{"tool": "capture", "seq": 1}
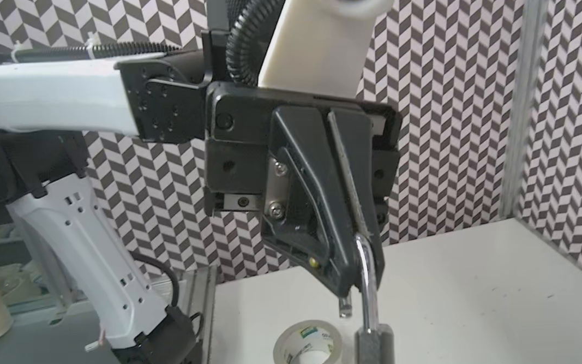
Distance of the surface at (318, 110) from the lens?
0.162 meters.
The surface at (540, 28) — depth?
0.689 meters.
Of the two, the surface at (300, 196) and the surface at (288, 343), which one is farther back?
The surface at (288, 343).
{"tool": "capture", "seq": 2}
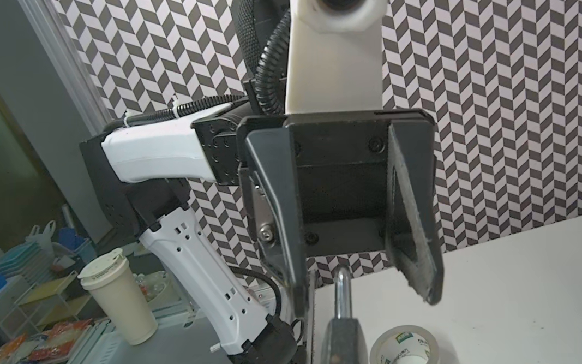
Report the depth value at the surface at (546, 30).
0.620 meters.
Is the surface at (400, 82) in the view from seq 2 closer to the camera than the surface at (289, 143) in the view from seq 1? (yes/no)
No.
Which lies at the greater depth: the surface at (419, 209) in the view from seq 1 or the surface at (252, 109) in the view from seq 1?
The surface at (419, 209) in the view from seq 1.
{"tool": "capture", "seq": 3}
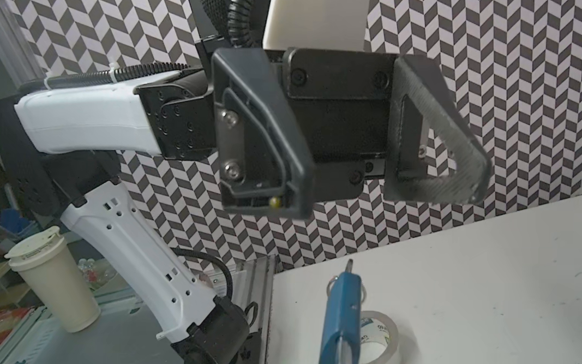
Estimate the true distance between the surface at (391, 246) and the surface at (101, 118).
0.571 meters.
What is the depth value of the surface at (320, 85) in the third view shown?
0.168 meters.
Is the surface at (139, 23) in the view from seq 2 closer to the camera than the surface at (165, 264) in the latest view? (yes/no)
No.
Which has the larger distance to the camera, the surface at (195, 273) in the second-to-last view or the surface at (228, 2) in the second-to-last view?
The surface at (228, 2) in the second-to-last view.
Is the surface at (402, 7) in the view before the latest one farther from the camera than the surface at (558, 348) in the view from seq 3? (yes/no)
Yes.
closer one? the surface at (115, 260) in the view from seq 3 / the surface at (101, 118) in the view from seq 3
The surface at (101, 118) in the view from seq 3.
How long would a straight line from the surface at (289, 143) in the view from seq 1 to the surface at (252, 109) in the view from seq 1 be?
0.024 meters.
